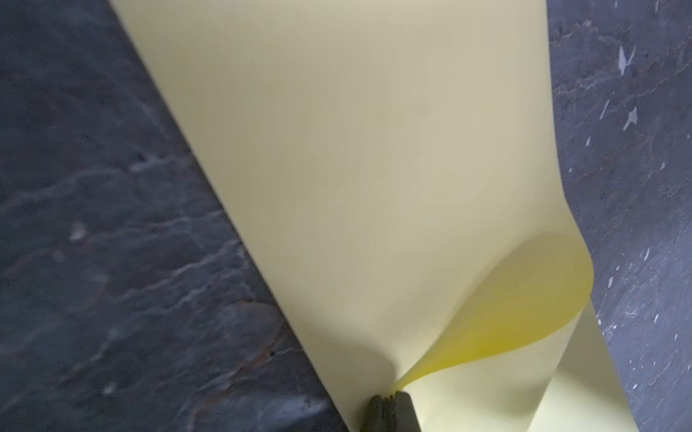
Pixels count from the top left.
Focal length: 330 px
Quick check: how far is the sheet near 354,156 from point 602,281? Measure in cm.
14
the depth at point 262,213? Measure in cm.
7
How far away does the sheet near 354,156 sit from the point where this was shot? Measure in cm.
7
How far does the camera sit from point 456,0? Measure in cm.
7
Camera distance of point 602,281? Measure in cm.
14
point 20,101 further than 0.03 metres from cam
Yes.
